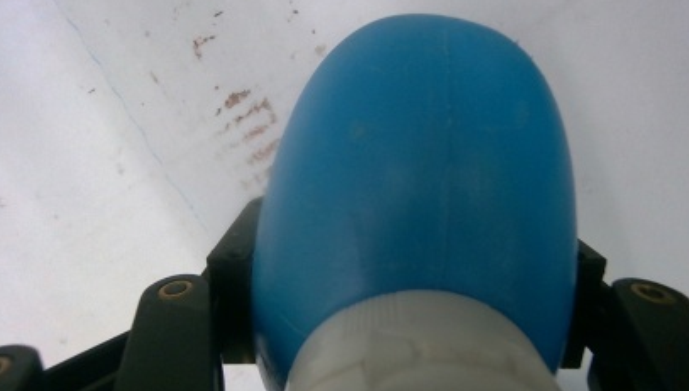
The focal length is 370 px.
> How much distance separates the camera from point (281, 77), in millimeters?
203 mm.
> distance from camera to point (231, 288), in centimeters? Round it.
8 cm.
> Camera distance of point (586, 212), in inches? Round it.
9 in.
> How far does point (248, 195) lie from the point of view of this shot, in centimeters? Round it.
22 cm.
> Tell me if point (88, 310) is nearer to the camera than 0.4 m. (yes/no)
Yes.
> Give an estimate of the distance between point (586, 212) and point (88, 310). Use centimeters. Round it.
33 cm.
